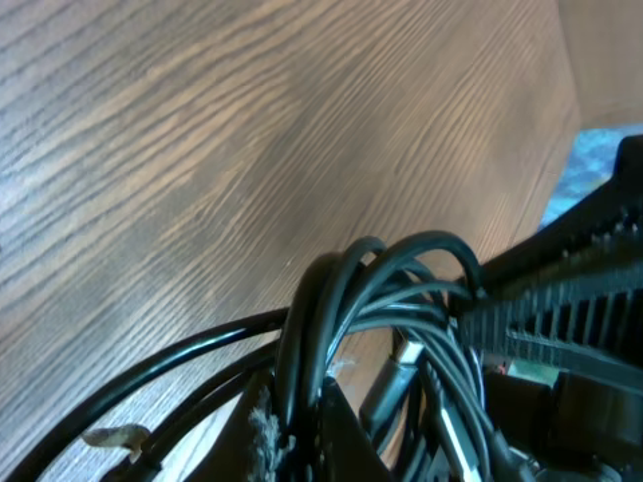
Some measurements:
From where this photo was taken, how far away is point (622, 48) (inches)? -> Maybe 26.2 in.
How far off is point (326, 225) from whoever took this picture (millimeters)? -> I'd say 317 mm.
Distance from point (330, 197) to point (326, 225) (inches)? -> That's roughly 0.8 in.
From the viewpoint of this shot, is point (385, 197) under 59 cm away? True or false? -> True
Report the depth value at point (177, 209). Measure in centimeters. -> 23.4 cm from the camera.
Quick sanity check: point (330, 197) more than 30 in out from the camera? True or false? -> False
